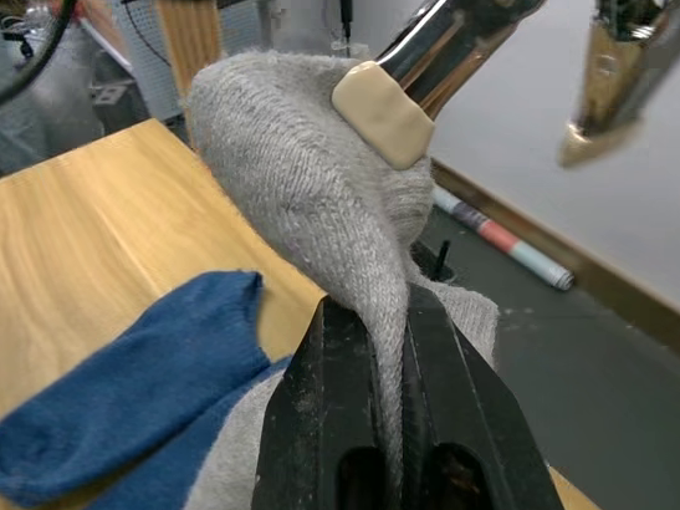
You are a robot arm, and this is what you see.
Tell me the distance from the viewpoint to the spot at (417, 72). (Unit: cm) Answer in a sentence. Relative to the camera, the spot at (417, 72) sits at a depth of 11.8 cm.
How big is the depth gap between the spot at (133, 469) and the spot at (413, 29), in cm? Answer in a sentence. The extra depth of the spot at (133, 469) over the spot at (413, 29) is 13.6 cm.
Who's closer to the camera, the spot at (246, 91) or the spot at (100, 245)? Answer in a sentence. Of the spot at (100, 245) and the spot at (246, 91), the one nearer the lens is the spot at (246, 91).
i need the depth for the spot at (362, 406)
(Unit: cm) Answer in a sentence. The spot at (362, 406) has a depth from the camera of 6.1 cm.
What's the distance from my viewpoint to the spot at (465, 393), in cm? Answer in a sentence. The camera is separated from the spot at (465, 393) by 6.3 cm.
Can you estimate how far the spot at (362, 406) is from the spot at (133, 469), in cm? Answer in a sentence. The distance of the spot at (133, 469) from the spot at (362, 406) is about 24.1 cm.
